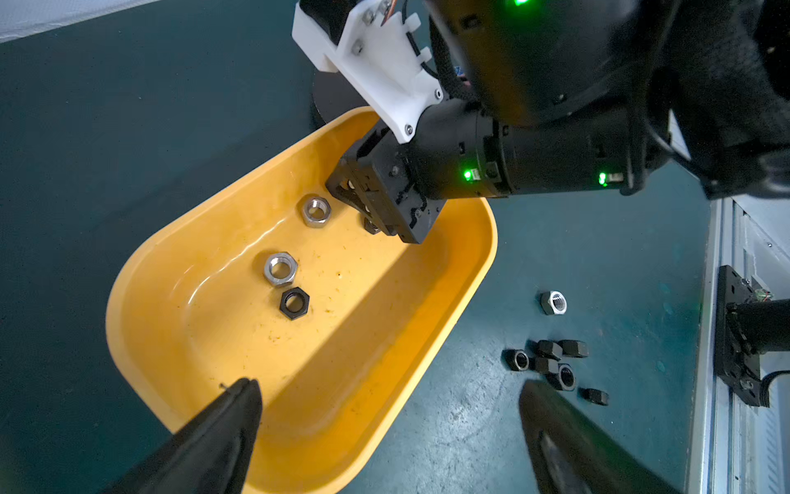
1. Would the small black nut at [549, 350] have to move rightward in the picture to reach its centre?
no
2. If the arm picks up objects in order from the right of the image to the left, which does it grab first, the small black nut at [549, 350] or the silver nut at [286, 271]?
the small black nut
